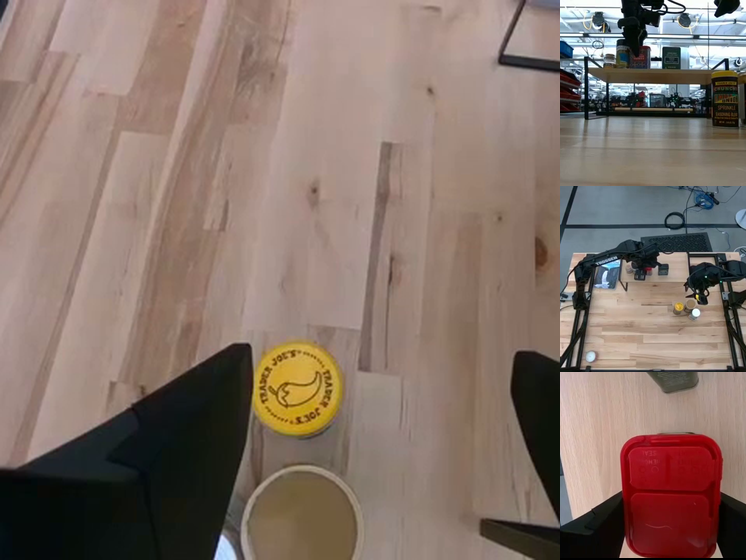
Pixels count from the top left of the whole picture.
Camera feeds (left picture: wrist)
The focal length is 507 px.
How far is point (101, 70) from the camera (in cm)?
44.9
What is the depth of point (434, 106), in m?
0.445
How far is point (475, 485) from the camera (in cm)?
34.9
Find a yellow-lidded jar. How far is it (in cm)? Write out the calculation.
Position in the image: (297, 391)
Opposite edges: (297, 341), (297, 435)
Size in the image = 435 − 341 = 94 px
Physical size ≈ 4.8 cm
Depth = focal length × physical size / size in the image = 507 × 4.8 / 94 = 25.9 cm
